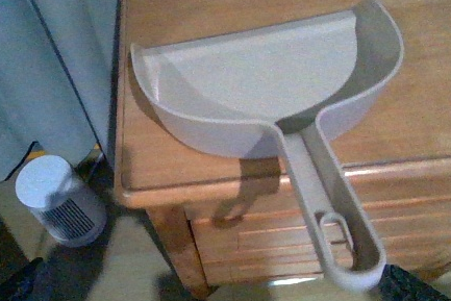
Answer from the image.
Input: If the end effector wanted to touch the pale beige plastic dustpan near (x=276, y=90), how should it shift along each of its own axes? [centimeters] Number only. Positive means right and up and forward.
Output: (8.0, -4.0, 28.9)
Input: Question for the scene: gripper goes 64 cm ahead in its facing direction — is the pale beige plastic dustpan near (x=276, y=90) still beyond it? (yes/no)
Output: No.
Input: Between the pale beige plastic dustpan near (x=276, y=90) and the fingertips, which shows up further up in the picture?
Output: The pale beige plastic dustpan near (x=276, y=90).
